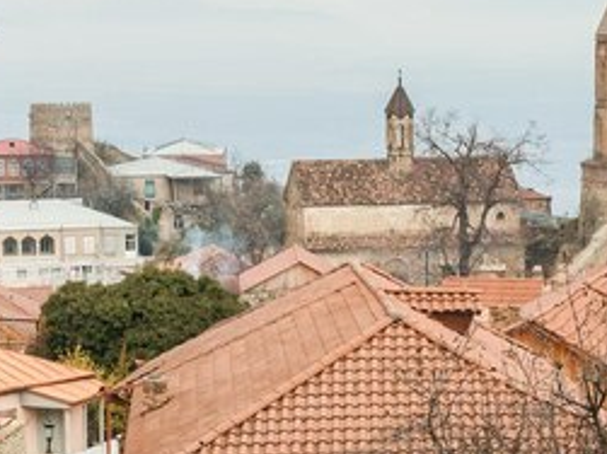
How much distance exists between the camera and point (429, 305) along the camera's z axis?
92.0 feet

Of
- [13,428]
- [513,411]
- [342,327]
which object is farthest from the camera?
[13,428]

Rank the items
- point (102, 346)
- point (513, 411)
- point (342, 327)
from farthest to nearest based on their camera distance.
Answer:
point (102, 346) → point (342, 327) → point (513, 411)

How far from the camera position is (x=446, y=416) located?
19.0 meters

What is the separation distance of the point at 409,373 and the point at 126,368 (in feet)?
107

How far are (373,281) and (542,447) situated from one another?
1025 cm

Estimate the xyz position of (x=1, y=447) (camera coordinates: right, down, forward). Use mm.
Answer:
(-4855, 3555, 36262)

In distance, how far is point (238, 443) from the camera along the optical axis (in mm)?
20770

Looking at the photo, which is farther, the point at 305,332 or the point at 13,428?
the point at 13,428

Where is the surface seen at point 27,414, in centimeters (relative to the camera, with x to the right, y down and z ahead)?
(-525, 357, 4303)

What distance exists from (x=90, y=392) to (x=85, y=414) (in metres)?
1.04

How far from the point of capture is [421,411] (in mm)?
21120

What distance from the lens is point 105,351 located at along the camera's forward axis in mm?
55975

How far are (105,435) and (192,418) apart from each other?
694 inches

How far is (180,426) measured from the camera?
23.4m

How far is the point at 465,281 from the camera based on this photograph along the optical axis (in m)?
46.4

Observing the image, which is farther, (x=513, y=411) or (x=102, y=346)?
(x=102, y=346)

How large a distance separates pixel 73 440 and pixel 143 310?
12080 millimetres

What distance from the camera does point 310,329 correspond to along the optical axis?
26.4 m

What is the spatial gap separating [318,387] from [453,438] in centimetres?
262

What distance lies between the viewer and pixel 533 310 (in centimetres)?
3582

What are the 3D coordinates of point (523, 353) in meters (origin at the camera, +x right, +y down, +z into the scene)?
(2.50, 1.44, 25.53)
